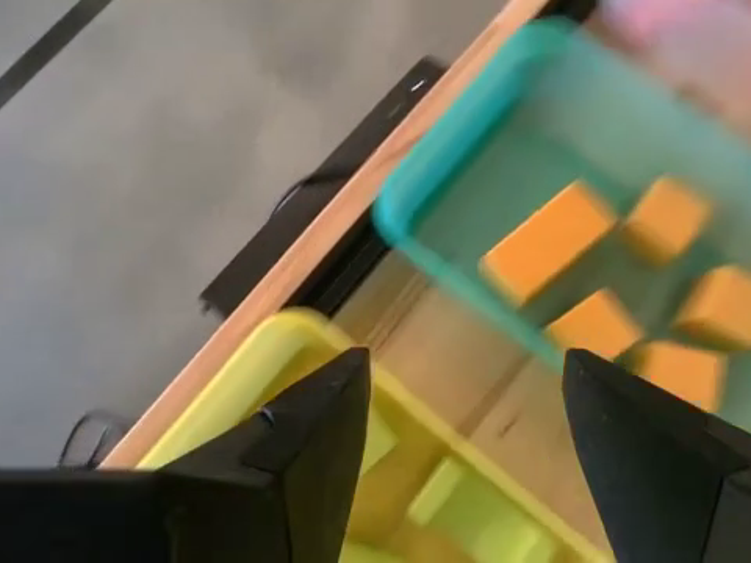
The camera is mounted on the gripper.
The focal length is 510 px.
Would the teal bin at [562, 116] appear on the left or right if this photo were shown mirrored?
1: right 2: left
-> 2
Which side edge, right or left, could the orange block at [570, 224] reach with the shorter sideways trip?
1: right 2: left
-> 1
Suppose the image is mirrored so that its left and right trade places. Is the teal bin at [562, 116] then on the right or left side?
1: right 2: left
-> 2
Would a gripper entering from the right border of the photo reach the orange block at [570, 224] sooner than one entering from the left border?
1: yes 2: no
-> 1
